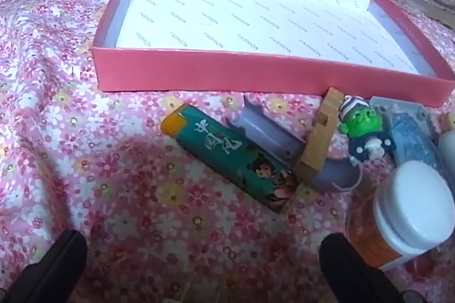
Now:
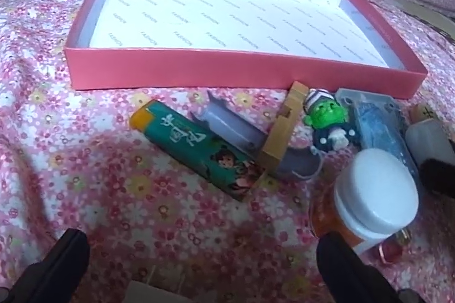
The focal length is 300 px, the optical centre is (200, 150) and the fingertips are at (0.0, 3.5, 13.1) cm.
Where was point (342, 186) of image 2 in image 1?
[383, 199]
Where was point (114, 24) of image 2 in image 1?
[141, 24]
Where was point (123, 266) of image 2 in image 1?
[155, 280]
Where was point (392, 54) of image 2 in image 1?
[422, 60]
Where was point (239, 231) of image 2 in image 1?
[275, 244]
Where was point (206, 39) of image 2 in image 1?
[238, 41]
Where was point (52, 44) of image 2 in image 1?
[76, 43]
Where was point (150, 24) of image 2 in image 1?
[179, 24]
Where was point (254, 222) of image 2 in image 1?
[291, 235]
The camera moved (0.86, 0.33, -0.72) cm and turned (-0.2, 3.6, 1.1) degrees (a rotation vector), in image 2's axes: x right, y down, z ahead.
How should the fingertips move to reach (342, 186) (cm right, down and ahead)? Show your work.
Match in image 1: (383, 199)
Lens distortion: too large to triangulate
Depth ≈ 12.1 cm
Right of the camera ≈ 6.3 cm
Down from the camera ≈ 1.6 cm
Offset = (right, down, depth) - fingertips = (6.3, 1.6, 12.1) - (0.0, 3.5, 13.1) = (6.3, -1.9, -1.0) cm
Is that point where the fingertips would close? no
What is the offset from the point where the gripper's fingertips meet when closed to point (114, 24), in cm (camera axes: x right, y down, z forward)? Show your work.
Match in image 1: (141, 24)
Lens distortion: too large to triangulate
Depth ≈ 23.2 cm
Right of the camera ≈ -7.3 cm
Down from the camera ≈ -10.7 cm
Offset = (right, down, depth) - fingertips = (-7.3, -10.7, 23.2) - (0.0, 3.5, 13.1) = (-7.3, -14.2, 10.1) cm
Is that point where the fingertips would close? no
